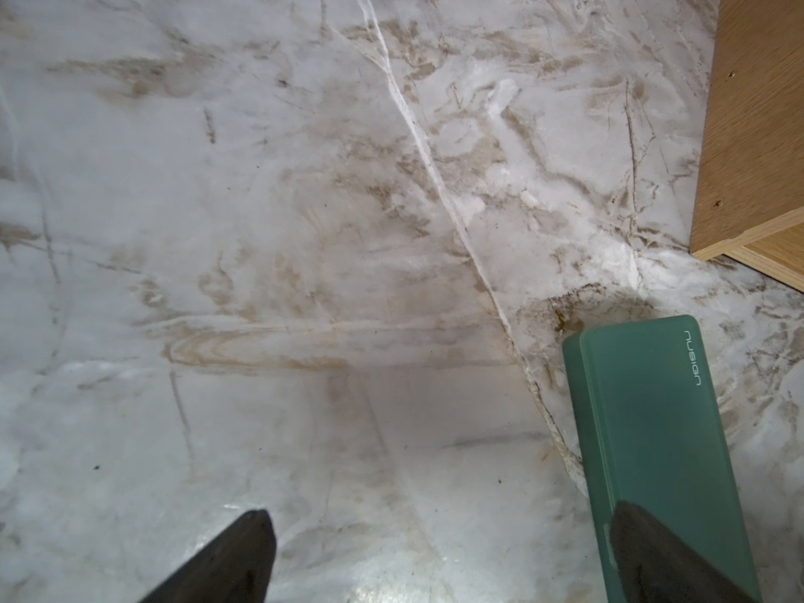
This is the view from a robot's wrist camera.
My fingers vs the outer green case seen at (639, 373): how far apart, left to right? Roughly is fine.
Right 4 inches.
How far must the jaws travel forward to reach the level of the outer green case? Roughly is fine.
3 inches.
